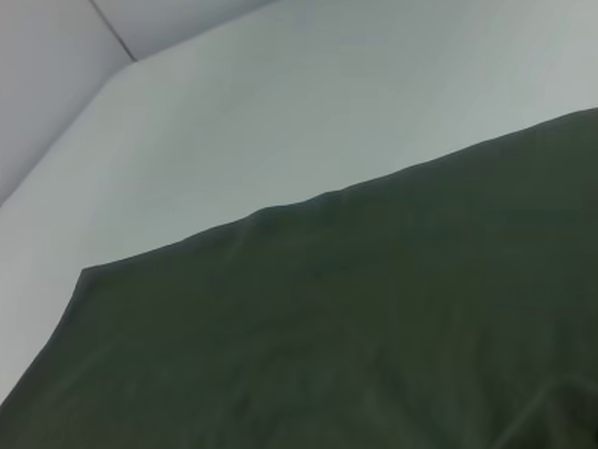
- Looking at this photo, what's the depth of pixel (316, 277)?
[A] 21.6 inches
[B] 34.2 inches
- A
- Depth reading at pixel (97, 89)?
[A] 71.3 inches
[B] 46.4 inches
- B
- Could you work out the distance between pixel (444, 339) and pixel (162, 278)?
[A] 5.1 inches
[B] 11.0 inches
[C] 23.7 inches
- B
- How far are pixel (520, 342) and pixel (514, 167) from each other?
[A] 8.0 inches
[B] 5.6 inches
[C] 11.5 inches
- B
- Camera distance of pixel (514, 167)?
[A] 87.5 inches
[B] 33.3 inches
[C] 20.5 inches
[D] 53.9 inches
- C
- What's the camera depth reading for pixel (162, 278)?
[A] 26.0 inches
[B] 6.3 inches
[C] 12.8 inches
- A
